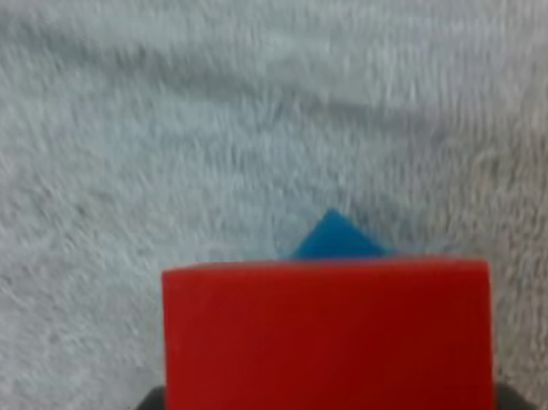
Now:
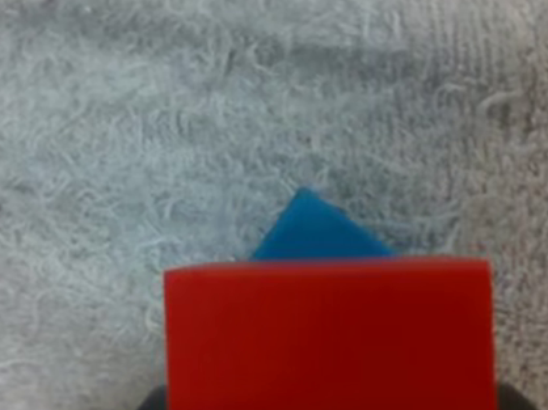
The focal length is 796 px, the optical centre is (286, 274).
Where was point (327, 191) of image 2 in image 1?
[348, 218]
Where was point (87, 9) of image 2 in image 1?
[168, 62]
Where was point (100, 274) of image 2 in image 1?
[159, 270]
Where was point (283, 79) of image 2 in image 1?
[320, 127]
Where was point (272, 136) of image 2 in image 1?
[307, 171]
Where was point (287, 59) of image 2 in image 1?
[324, 112]
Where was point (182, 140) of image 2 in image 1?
[235, 169]
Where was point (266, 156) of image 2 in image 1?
[301, 186]
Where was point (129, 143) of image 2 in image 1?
[192, 167]
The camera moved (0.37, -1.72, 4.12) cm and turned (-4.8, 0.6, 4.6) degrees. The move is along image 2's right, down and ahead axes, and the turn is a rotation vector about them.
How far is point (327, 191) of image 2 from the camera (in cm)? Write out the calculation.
In image 1: (348, 218)
Lens distortion: small
Corrected for the turn = (348, 218) rotated by (4.8, -0.6, -4.6) degrees = (333, 146)
Disparity in y = 146 − 191 = -45 px
Pixels from centre = 146 − 274 = -128 px
Depth = (focal length × move down − pixels from centre × move ahead) ÷ disparity = (796 × (-1.72) − (-128) × 4.12) ÷ (-45) = (-1369.12 − (-527.36)) ÷ (-45) = -841.76 ÷ (-45) = 18.7 cm
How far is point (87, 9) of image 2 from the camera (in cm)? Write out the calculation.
In image 1: (168, 62)
Lens distortion: small
Corrected for the turn = (168, 62) rotated by (4.8, -0.6, -4.6) degrees = (136, -1)
Disparity in x = 136 − 87 = 49 px
Pixels from centre = 136 − 286 = -150 px
Depth = (focal length × move right − pixels from centre × move ahead) ÷ disparity = (796 × 0.37 − (-150) × 4.12) ÷ 49 = (294.52 − (-618)) ÷ 49 = 912.52 ÷ 49 = 18.6 cm
